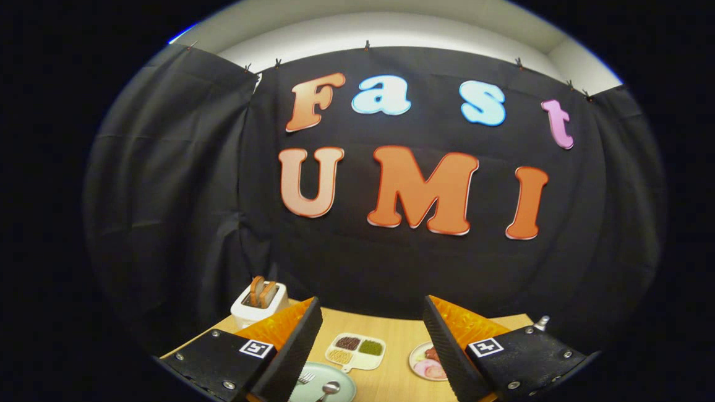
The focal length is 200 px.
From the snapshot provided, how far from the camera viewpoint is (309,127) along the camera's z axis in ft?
2.655

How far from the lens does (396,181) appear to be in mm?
709

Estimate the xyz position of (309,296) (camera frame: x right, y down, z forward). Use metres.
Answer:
(-0.254, 0.548, 0.903)

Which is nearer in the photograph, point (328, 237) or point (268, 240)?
point (328, 237)

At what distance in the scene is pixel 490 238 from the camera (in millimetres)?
611

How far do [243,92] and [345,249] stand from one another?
3.592 ft

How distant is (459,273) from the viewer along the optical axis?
0.652m

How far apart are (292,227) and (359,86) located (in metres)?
0.761

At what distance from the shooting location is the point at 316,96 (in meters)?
0.789

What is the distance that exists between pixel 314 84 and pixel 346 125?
13.24 inches

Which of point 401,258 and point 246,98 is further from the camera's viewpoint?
point 246,98

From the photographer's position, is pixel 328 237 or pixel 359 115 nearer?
pixel 359 115

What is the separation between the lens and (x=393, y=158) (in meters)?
0.705

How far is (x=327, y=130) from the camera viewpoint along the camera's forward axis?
2.565ft

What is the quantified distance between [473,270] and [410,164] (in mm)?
519

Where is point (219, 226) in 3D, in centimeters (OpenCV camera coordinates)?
(-68.7, 12.4, 82.7)

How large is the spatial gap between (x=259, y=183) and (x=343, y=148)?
18.59 inches

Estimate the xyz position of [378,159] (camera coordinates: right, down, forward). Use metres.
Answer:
(0.073, -0.176, 0.724)

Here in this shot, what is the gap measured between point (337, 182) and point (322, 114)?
350 mm

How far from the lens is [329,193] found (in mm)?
797

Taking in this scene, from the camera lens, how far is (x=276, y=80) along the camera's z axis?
85.8 cm
